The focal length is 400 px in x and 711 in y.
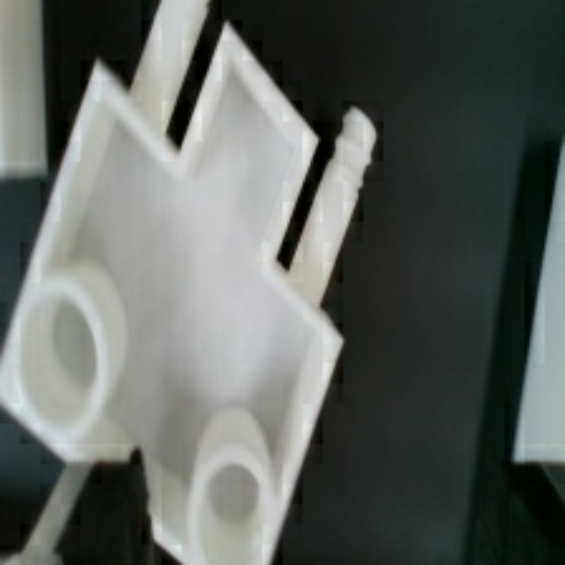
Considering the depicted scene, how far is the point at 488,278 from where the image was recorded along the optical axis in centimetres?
18.6

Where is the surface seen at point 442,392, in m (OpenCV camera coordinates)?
(0.073, 0.030, 0.188)

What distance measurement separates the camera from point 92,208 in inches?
6.40

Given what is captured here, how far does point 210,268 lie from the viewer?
17.0 centimetres

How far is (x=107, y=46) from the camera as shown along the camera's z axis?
15.9 centimetres

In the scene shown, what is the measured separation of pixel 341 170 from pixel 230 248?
5.0 cm

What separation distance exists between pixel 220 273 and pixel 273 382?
3.6 centimetres

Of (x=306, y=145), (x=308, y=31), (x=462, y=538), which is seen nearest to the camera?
(x=306, y=145)

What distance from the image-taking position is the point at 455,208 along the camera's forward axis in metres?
0.18

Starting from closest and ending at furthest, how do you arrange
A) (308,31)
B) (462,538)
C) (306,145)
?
1. (306,145)
2. (308,31)
3. (462,538)

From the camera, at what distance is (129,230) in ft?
0.54

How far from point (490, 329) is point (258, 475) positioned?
117 millimetres

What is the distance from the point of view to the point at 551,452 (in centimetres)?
17.5

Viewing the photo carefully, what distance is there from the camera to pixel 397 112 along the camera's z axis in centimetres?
17.5

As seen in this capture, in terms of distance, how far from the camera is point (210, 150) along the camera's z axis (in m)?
0.17

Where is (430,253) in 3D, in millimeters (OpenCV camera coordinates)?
(65, -6, 182)

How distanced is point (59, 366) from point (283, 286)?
0.10 m

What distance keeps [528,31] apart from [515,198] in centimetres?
4.2

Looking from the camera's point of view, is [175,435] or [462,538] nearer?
[175,435]

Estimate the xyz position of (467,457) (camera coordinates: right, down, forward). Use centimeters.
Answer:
(8.7, 4.9, 19.2)

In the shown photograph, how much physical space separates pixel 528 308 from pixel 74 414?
20.0 cm

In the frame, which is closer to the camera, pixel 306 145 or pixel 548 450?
pixel 306 145

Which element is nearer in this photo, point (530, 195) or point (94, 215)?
point (94, 215)
